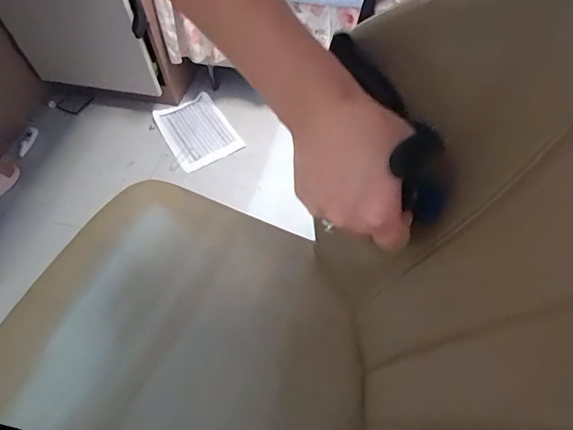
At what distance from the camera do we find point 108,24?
1049 millimetres

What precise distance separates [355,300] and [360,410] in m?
0.11

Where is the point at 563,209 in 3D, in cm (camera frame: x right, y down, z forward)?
(12.9, -0.3, 18.5)

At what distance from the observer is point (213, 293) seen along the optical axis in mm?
460

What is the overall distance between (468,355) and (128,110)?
137.8 cm

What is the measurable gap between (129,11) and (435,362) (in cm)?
117.6

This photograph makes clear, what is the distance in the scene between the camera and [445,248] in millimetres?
258

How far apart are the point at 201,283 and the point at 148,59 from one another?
940 millimetres

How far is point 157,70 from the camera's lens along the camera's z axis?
1190mm

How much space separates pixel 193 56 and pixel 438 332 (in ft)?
3.76

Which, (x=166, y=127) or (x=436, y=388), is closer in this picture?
(x=436, y=388)

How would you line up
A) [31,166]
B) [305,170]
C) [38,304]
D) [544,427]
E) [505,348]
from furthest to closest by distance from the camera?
[31,166], [38,304], [305,170], [505,348], [544,427]

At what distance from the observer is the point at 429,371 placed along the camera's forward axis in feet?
0.92

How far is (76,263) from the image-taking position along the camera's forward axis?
1.724 ft

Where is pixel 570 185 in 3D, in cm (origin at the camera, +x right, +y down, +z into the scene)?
(13.1, -1.3, 18.2)

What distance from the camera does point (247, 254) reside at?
1.580 ft

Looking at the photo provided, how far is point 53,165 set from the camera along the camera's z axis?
4.097 feet

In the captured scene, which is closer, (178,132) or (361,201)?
(361,201)

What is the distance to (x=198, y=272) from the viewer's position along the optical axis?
18.43 inches

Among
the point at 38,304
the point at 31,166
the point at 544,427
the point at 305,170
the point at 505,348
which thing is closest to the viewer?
the point at 544,427

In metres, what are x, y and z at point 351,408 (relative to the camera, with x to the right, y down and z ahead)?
(0.068, 0.203, 0.403)

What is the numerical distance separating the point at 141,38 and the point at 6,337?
0.88m

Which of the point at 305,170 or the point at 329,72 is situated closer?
the point at 329,72
